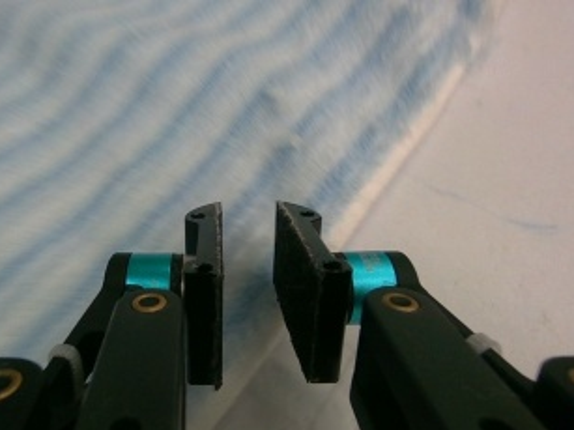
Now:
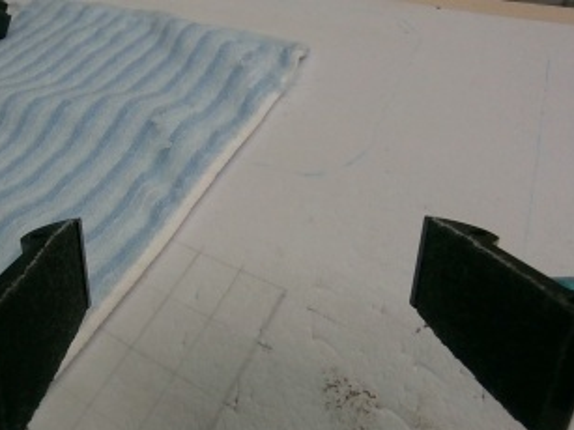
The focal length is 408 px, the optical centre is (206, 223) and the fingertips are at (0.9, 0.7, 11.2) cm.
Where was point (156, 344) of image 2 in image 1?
out of view
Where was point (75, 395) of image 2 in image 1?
out of view
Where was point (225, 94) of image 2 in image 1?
[378, 57]
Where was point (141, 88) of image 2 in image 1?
[243, 28]
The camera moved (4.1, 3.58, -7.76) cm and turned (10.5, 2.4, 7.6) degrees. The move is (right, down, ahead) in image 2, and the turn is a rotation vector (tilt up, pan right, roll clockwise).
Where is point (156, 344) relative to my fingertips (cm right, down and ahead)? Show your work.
Same point in image 1: out of view, so can't triangulate
Depth by eye ≈ 14.8 cm
Right of the camera = (x - centre x) × depth / focal length = (156 - 206) × 14.8 / 408 = -1.8 cm
Down from the camera = (y - centre y) × depth / focal length = (344 - 223) × 14.8 / 408 = 4.4 cm
From the fingertips = (right, down, depth) - fingertips = (-1.8, 4.4, 14.8) - (0.9, 0.7, 11.2) = (-2.7, 3.7, 3.6) cm
Is that point where the fingertips would close? no
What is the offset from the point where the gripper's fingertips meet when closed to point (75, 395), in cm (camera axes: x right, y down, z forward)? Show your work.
Same point in image 1: out of view, so can't triangulate
Depth by eye ≈ 13.9 cm
Right of the camera = (x - centre x) × depth / focal length = (75 - 206) × 13.9 / 408 = -4.5 cm
Down from the camera = (y - centre y) × depth / focal length = (395 - 223) × 13.9 / 408 = 5.9 cm
From the fingertips = (right, down, depth) - fingertips = (-4.5, 5.9, 13.9) - (0.9, 0.7, 11.2) = (-5.4, 5.2, 2.7) cm
Is that point where the fingertips would close? no
